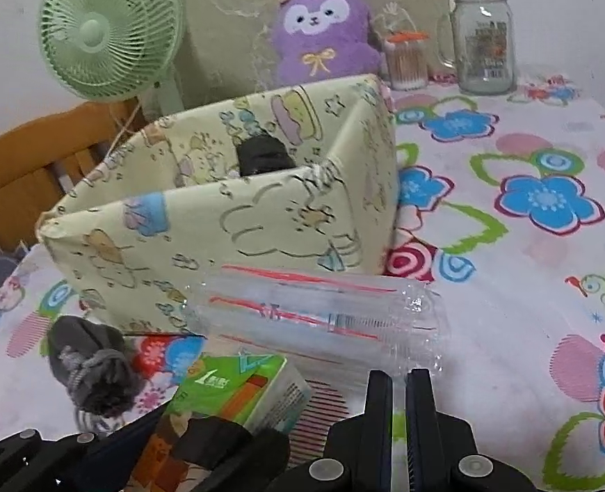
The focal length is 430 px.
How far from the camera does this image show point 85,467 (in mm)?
114

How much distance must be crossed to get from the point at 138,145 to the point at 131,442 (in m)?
0.251

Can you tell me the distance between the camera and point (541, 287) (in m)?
0.207

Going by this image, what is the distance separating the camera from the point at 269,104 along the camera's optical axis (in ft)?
1.008

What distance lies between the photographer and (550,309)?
7.64 inches

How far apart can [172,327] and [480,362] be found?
0.177 meters

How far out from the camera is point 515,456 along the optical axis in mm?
141

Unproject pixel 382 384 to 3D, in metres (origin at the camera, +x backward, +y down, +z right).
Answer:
(-0.104, 0.035, 0.020)

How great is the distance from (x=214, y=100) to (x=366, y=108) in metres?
0.555

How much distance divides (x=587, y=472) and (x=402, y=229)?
7.72 inches

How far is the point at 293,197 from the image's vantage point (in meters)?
0.174

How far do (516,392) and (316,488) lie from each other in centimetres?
13.2

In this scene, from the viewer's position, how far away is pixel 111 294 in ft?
0.813

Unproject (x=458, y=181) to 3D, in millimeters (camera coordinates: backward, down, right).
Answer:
(-320, -53, 122)

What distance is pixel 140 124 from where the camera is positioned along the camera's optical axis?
744 millimetres

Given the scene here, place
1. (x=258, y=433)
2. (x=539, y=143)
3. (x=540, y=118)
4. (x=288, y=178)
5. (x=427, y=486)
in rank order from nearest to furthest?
(x=427, y=486) < (x=258, y=433) < (x=288, y=178) < (x=539, y=143) < (x=540, y=118)

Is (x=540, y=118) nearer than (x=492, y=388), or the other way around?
(x=492, y=388)

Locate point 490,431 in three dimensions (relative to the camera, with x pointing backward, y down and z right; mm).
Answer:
(-154, 78, 76)

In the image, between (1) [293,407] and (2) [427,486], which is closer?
(2) [427,486]

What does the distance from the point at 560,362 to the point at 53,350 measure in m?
0.272

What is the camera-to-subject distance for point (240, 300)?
0.156 meters

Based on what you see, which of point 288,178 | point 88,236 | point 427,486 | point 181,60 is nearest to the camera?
point 427,486

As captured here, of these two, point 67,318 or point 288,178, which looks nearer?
point 288,178
